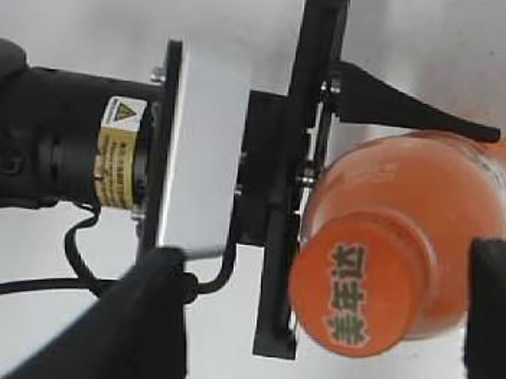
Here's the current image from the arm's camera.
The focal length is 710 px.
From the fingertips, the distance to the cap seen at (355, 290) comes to 2.7 centimetres.
